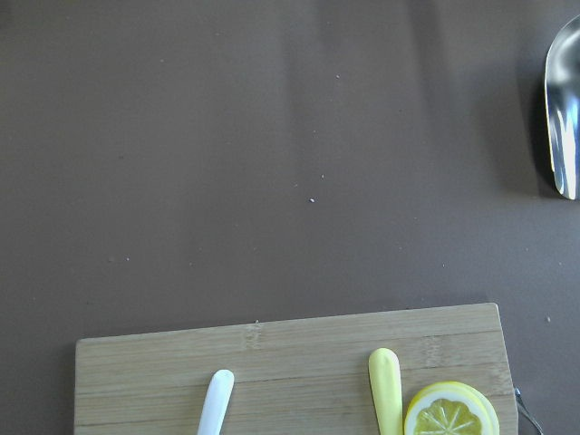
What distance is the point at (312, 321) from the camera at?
32.1 cm
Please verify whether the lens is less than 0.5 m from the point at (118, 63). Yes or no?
yes
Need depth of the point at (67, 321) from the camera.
35.3 cm
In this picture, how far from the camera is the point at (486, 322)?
31.1 cm
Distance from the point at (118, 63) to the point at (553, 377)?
46.1 cm
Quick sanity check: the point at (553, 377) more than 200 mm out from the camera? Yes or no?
yes
